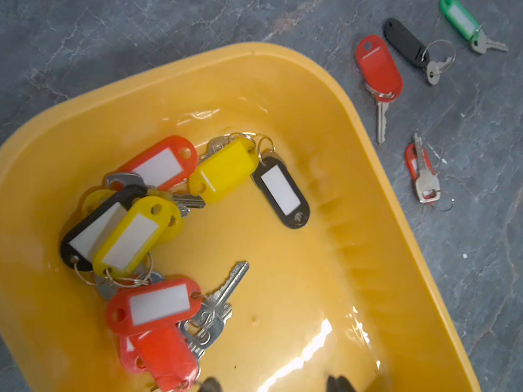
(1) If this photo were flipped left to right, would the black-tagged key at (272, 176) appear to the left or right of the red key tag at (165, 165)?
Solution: Left.
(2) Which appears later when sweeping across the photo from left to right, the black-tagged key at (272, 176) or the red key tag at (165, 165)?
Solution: The black-tagged key.
